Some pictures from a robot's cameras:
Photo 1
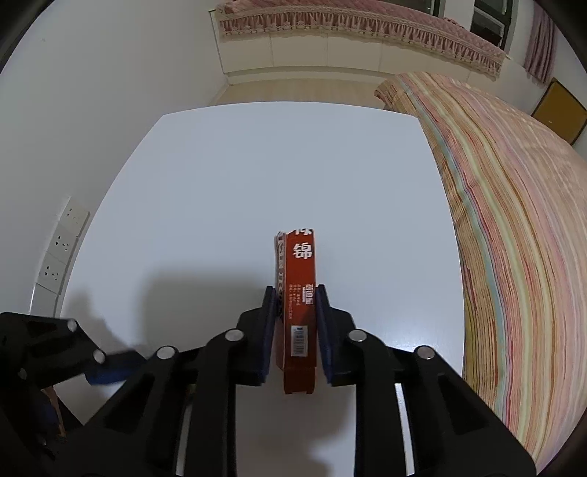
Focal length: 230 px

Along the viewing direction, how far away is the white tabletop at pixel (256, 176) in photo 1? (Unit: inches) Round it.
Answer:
7in
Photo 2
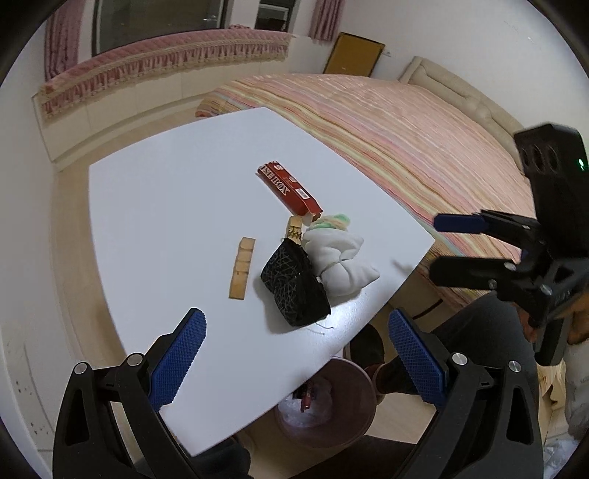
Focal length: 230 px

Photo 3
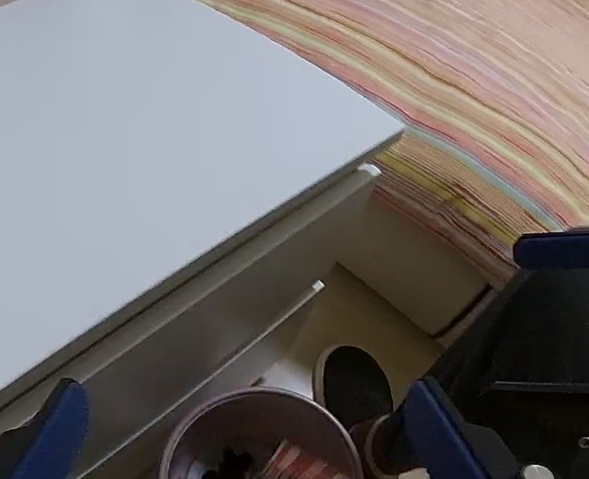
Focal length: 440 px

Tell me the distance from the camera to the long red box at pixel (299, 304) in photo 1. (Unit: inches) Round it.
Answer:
4in
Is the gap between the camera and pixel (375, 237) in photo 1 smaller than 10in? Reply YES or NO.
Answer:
YES
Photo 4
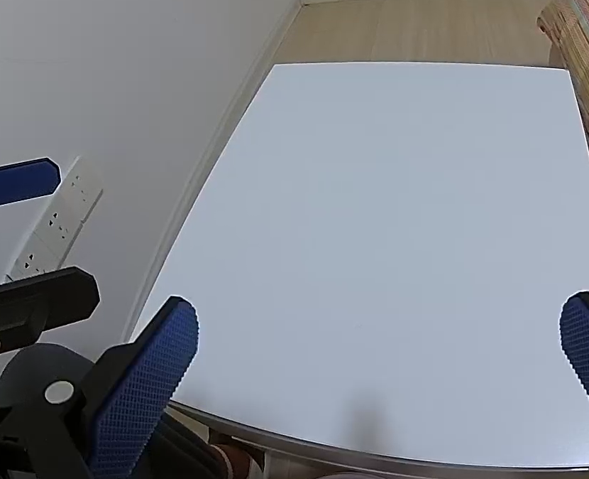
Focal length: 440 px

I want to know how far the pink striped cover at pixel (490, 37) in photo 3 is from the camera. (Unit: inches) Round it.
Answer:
29in
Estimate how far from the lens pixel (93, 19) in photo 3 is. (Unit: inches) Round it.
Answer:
13in
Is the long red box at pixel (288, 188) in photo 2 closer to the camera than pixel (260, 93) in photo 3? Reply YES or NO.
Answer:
YES
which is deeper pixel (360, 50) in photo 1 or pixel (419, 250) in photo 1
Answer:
pixel (360, 50) in photo 1
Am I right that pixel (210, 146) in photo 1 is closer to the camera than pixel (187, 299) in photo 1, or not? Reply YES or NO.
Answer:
NO
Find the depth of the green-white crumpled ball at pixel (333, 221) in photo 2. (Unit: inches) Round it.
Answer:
8in
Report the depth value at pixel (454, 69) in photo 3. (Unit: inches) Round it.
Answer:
23in
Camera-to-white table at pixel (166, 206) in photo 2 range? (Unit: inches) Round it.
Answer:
8in
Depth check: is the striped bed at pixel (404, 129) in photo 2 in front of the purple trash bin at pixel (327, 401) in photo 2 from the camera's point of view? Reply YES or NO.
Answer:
NO
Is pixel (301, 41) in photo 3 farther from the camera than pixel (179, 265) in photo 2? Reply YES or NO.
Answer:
YES
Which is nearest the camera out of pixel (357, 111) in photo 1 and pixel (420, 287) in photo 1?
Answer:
pixel (420, 287) in photo 1
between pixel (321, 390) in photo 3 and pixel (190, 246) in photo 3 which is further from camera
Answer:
pixel (321, 390) in photo 3
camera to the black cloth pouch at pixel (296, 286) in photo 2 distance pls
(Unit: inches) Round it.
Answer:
6in
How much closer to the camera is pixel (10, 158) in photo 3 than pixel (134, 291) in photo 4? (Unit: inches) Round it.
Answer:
26in
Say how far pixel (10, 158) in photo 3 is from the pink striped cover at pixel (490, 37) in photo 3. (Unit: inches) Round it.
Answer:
33in
